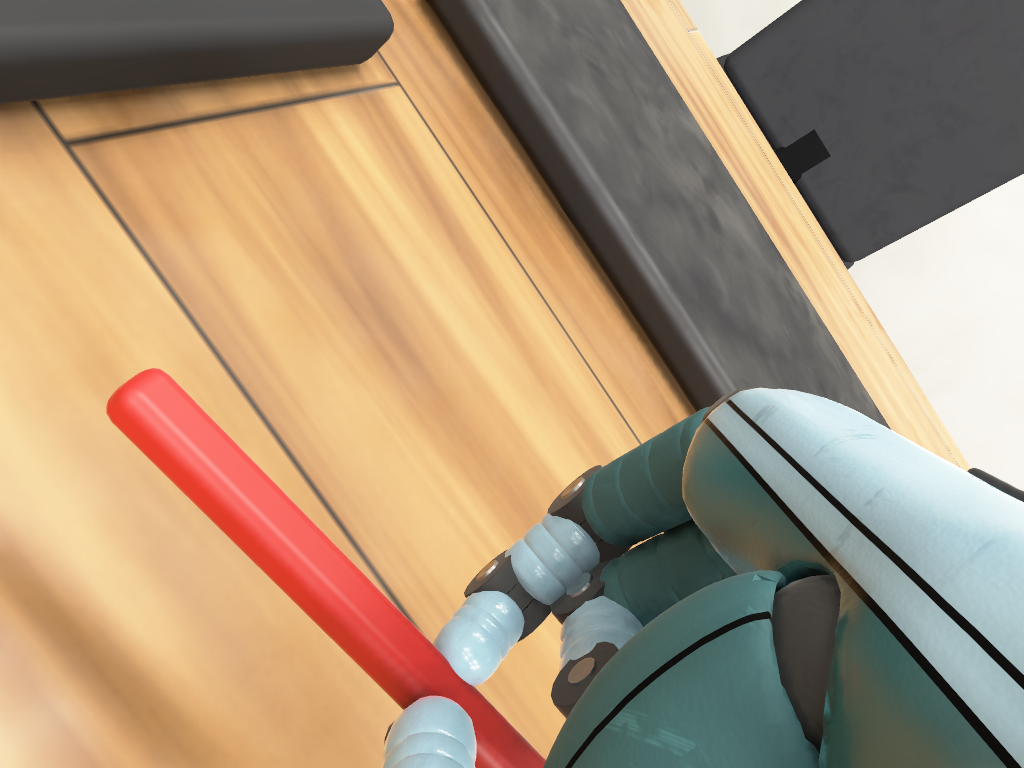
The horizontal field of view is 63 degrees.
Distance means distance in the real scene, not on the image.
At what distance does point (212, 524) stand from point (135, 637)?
2.8 centimetres

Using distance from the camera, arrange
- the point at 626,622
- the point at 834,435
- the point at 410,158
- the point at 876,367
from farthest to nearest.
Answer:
the point at 876,367 > the point at 410,158 > the point at 626,622 > the point at 834,435

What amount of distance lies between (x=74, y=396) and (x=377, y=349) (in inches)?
3.34

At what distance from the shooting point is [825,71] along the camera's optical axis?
1.544m

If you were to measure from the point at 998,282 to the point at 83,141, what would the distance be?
8.662 feet

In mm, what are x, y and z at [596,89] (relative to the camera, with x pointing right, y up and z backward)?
(38, 133, -381)

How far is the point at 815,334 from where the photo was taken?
469 mm

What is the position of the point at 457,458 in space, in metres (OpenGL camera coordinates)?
(-0.015, -0.021, -0.237)

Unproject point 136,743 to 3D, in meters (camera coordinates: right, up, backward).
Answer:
(-0.064, -0.062, -0.144)

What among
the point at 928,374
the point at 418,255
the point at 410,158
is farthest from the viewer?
the point at 928,374

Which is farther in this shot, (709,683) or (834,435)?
(834,435)

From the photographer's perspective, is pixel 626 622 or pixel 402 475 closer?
pixel 626 622

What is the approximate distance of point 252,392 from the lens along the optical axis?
0.637ft

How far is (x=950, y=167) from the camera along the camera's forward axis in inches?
59.86

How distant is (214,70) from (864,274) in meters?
2.571

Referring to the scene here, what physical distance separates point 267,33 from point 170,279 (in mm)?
77

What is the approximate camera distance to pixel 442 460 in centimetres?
23.2

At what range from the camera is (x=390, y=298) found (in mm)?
245

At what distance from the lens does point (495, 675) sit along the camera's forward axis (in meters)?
0.212

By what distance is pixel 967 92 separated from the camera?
1465mm

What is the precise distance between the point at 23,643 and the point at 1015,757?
5.57 inches

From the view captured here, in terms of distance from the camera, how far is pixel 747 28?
2387mm

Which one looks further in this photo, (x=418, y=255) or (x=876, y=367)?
(x=876, y=367)
